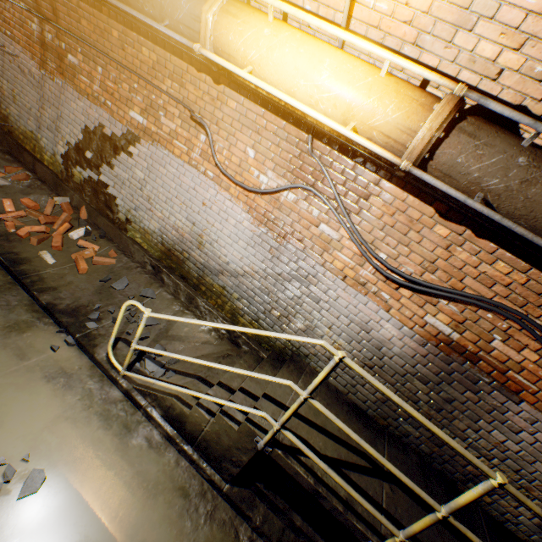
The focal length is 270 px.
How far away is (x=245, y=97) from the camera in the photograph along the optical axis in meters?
3.19

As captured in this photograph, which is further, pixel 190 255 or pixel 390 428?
pixel 190 255

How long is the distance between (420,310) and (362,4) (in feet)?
9.24

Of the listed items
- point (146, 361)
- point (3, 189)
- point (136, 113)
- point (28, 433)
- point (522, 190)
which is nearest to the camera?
point (522, 190)

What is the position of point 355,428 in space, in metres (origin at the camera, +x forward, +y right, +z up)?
(3.25, 1.01, -1.90)

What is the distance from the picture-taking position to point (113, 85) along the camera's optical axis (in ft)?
13.6

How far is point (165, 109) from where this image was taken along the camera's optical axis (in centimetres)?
384

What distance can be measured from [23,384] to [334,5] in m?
4.56

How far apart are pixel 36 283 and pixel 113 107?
2.88 meters

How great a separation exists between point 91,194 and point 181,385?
3853mm

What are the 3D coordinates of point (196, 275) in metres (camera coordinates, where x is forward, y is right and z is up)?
(4.31, -1.19, -0.07)

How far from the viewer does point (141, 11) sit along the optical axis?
8.57 feet

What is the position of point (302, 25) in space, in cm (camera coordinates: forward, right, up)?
(240, 28, 218)

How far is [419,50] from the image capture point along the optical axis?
201cm

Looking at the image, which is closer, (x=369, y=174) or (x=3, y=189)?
(x=369, y=174)

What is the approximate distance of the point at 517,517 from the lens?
310 cm

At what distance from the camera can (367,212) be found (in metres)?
2.99

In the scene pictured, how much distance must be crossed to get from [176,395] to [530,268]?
3.73 metres

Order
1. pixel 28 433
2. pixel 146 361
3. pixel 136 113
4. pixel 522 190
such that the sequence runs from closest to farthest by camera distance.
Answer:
pixel 522 190
pixel 28 433
pixel 146 361
pixel 136 113

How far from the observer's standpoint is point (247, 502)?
2.85m

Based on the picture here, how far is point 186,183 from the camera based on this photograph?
4.00m

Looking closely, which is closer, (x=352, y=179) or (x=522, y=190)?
(x=522, y=190)

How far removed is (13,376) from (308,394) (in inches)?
121
